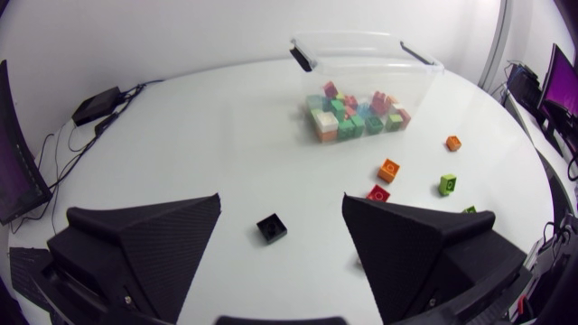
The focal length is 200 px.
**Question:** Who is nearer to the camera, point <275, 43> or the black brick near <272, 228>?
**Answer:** the black brick near <272, 228>

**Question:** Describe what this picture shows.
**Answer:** A black gripper is held over a white table with a few small coloured bricks scattered on it, a clear plastic bin holding more bricks, and parts of monitors at the edges.

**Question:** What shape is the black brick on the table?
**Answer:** It is roughly cube-shaped.

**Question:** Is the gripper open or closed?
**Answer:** The gripper is open.

